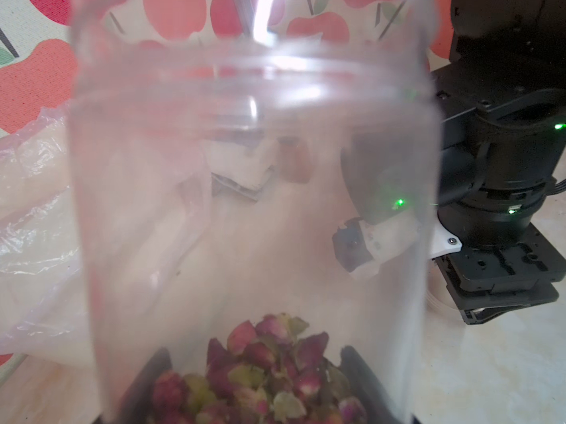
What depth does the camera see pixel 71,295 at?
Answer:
175 mm.
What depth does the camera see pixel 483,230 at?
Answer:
192 mm.
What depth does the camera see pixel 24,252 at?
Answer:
158 mm.
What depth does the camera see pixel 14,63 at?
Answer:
386 mm.
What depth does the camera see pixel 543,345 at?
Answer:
277 mm.
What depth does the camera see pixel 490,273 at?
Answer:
194 mm.
